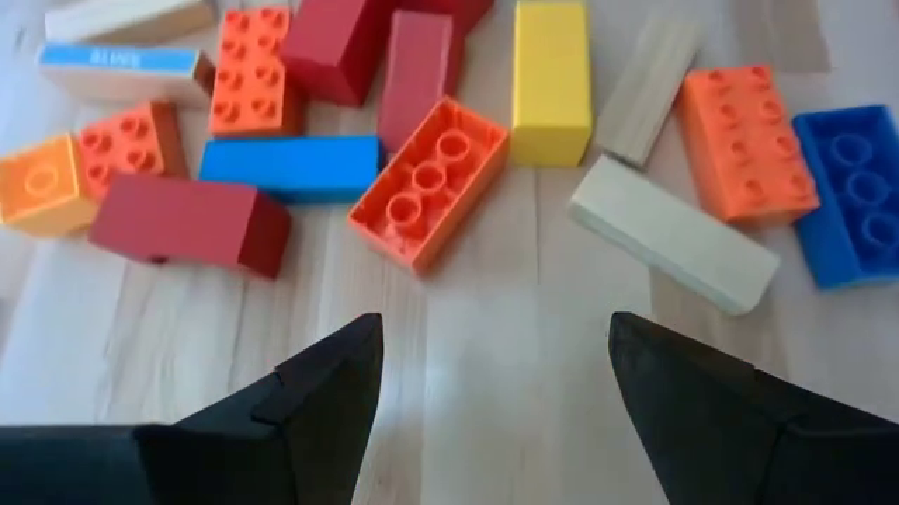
If this image had been mistakenly mirrored left-to-right, on which side of the orange studded block at pixel (427, 183) would the tan block at pixel (672, 253) appear, left or right?
a. right b. left
b

Packing a shelf left to right in the order shown in the photo, does the orange studded block at pixel (427, 183) go in after or before the tan block at pixel (672, 253)?
a. before b. after
a

